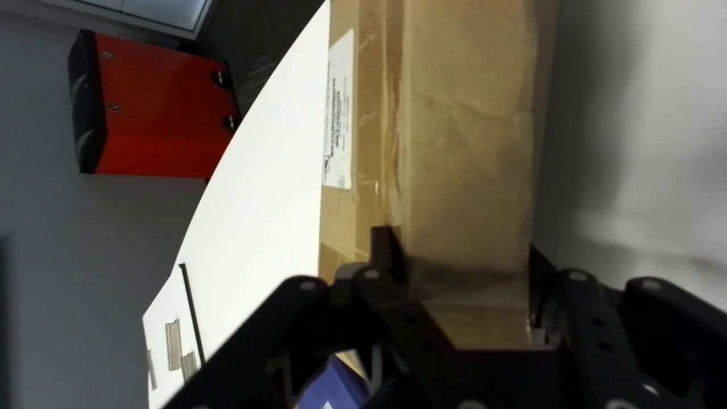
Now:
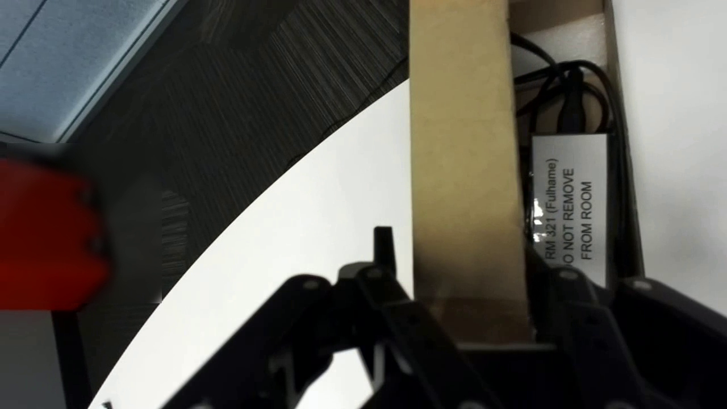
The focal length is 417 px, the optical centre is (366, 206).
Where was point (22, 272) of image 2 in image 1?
[176, 146]
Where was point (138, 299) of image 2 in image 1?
hidden
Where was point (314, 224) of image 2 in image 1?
[314, 105]
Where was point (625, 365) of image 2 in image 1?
on the gripper
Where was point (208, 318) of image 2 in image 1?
[238, 200]
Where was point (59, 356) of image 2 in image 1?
hidden
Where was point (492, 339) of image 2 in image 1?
moved
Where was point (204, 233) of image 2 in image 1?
hidden
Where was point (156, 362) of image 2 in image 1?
[209, 235]
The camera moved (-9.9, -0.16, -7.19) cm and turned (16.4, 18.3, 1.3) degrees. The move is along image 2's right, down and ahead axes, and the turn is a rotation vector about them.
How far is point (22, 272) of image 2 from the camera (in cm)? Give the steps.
Same point in image 1: (176, 146)
Lens distortion: small
Without the rotation = (176, 146) rotated by (-16.4, -18.3, -1.3) degrees = (-21, 275)
Disparity in x = -21 − 22 = -43 px
Pixels from centre = -21 − 366 = -387 px
Depth = (focal length × move right − pixels from centre × move ahead) / disparity = (417 × (-9.9) − (-387) × (-7.19)) / (-43) = (-4128.3 − 2782.53) / (-43) = -6910.83 / (-43) = 160.7 cm
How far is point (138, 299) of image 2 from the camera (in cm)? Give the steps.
Same point in image 1: hidden, so can't triangulate
Depth by eye ≈ 178.1 cm
